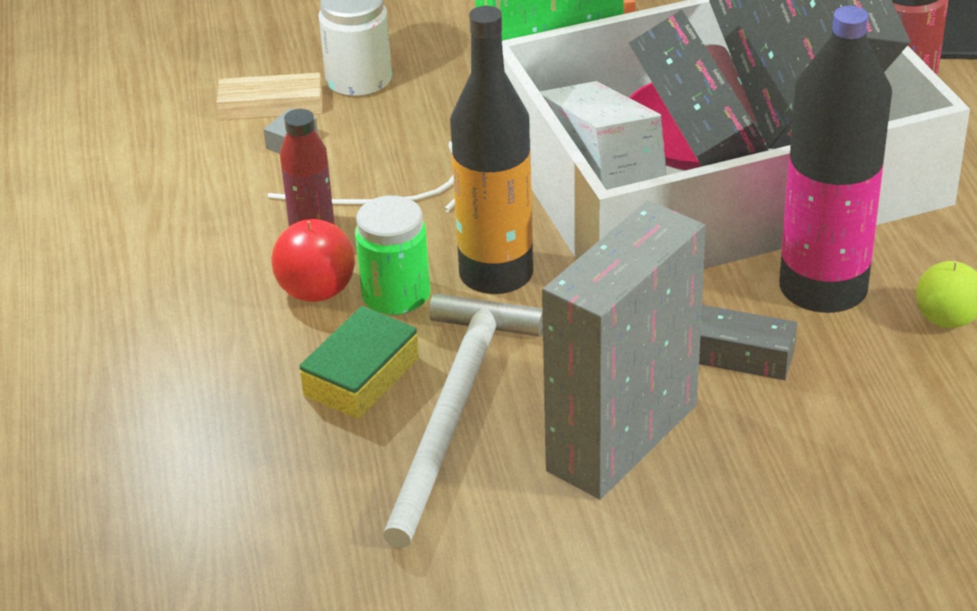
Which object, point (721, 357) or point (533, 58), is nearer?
point (721, 357)

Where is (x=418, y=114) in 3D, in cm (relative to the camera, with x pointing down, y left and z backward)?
(-21.6, 7.9, -214.6)

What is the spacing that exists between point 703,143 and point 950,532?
45.4 centimetres

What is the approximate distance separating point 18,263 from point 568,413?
0.66 meters

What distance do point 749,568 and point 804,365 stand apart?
26.6 cm

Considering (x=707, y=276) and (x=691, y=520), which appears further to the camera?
(x=707, y=276)

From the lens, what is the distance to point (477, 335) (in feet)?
5.95

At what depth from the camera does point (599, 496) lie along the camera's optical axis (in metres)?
1.67

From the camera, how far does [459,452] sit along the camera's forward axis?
1.73m

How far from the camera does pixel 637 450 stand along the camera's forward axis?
1.70 metres

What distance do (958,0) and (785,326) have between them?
68.0cm

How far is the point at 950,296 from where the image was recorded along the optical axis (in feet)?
5.89

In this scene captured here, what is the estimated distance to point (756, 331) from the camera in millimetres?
1785

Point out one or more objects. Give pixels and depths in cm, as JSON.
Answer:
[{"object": "jar", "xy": [392, 255], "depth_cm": 182.3}, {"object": "hammer", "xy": [453, 397], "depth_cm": 174.8}]

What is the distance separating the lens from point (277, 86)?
215.1cm

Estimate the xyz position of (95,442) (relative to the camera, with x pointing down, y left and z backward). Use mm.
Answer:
(127, 363, -1755)

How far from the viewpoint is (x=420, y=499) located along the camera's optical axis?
165.5cm

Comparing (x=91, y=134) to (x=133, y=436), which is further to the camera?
(x=91, y=134)
